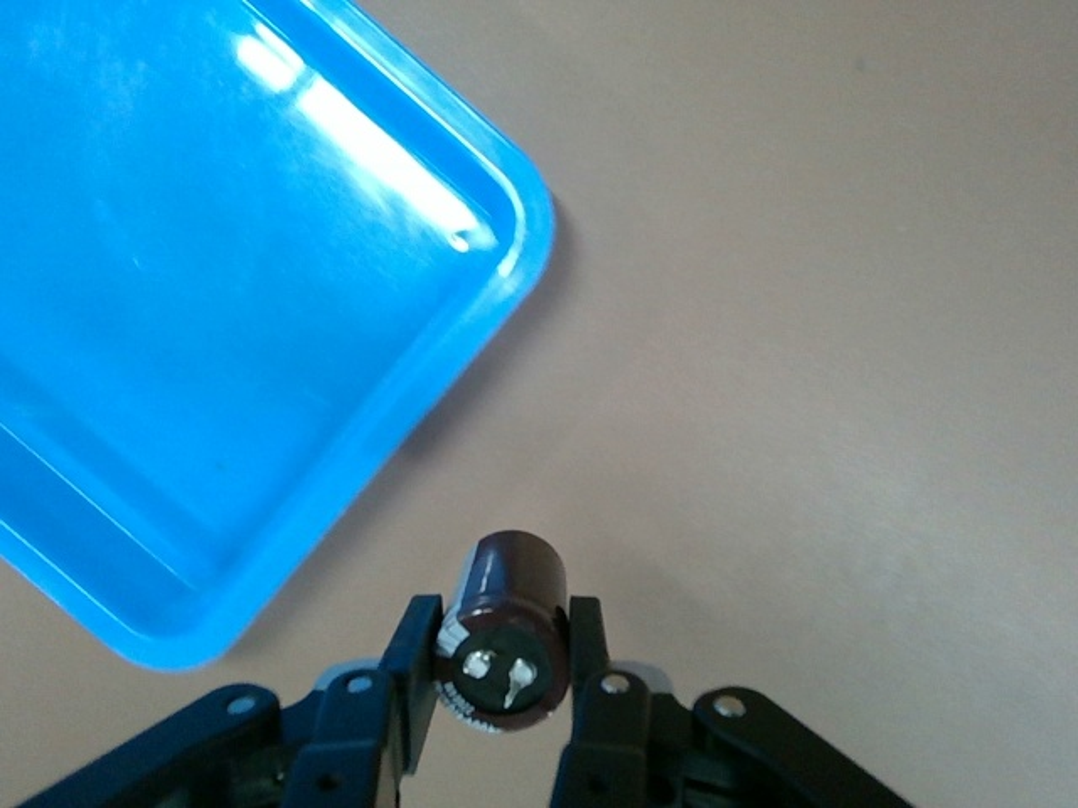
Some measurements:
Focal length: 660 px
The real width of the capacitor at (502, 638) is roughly 2.7 cm.
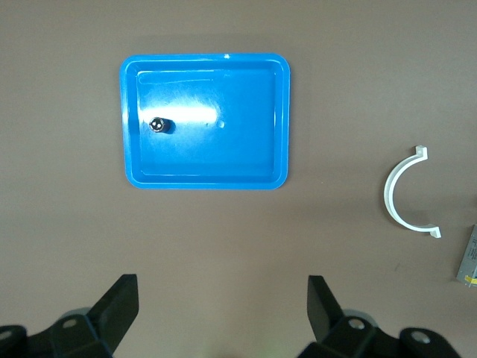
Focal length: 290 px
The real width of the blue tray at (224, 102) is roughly 33.2 cm.
